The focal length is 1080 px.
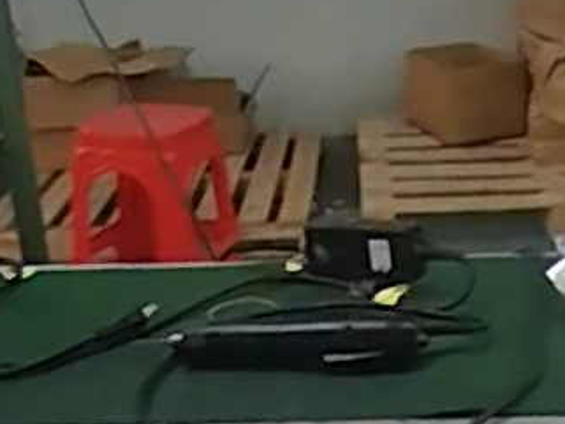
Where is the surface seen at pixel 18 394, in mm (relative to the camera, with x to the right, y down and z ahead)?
(-203, 142, 846)

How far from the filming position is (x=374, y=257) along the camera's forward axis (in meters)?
0.998

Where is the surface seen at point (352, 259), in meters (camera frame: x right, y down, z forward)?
(0.066, 0.045, 1.009)

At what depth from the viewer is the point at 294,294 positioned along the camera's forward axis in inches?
39.13

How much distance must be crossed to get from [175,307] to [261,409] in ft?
0.567

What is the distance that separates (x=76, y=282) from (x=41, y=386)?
7.68 inches

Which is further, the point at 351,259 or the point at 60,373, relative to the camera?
the point at 351,259

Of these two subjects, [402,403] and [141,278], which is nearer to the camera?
[402,403]

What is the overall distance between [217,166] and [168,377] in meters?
2.095

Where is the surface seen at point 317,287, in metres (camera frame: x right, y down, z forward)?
(0.033, 0.070, 0.999)

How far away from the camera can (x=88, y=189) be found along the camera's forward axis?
9.486 ft

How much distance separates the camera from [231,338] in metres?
0.884

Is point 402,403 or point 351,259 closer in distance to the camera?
point 402,403

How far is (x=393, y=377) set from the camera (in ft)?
2.795

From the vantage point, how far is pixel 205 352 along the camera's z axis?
876 mm

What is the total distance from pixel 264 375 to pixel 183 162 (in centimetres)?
195.5

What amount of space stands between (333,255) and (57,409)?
309 millimetres

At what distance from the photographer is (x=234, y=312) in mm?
975

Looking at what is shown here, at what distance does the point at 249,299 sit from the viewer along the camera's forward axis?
98.6cm

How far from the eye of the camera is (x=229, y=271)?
101.8 cm

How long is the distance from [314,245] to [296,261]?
3.3 cm
